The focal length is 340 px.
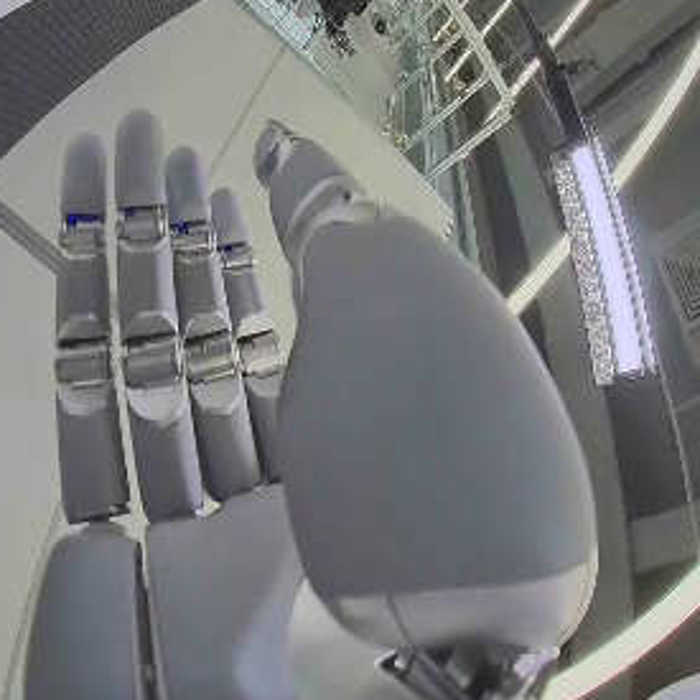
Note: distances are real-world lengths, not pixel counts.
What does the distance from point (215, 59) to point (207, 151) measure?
0.989ft

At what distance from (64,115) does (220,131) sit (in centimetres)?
60.1

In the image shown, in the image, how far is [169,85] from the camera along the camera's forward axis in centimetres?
101.0

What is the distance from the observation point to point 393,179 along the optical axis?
1451 millimetres

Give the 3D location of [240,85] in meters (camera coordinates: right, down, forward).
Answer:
(-0.431, -0.836, 1.151)

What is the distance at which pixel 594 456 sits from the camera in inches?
83.96

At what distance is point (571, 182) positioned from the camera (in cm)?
57.5

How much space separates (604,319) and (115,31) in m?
0.851

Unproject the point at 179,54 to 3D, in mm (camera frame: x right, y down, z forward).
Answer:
(-639, -874, 987)

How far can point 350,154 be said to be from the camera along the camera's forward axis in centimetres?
136.1

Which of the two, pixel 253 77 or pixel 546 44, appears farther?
pixel 253 77

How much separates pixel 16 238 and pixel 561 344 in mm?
3223

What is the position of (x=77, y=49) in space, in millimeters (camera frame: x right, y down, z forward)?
(-292, -248, 234)

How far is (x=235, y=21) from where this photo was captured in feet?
3.420

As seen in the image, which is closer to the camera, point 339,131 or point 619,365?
point 619,365

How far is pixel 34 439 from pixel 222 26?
1362 mm

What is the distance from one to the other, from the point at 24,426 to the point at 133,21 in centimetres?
98.5

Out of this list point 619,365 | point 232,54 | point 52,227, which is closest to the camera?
point 619,365

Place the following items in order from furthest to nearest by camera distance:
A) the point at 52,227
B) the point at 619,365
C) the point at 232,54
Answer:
the point at 232,54 → the point at 52,227 → the point at 619,365

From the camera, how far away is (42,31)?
0.537 ft

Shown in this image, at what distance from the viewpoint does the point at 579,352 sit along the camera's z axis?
2371 mm

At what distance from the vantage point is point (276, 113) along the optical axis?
123.0 cm
